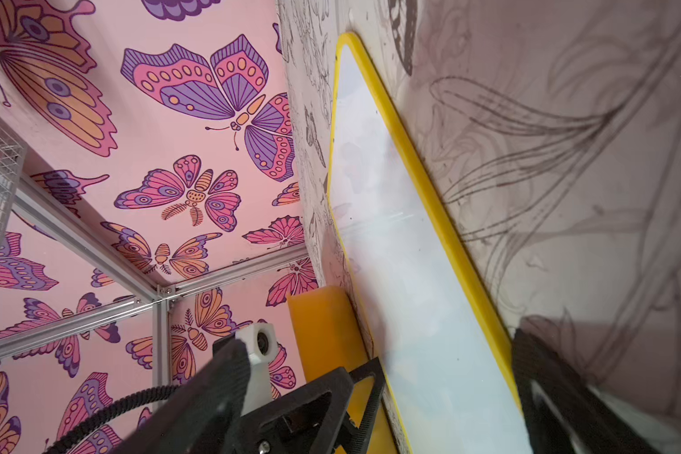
What is the full left/right, up/down, forward/back move of the jaws toward the whiteboard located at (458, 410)? A rough figure will do.
Answer: Right by 2 inches, down by 3 inches, forward by 1 inch
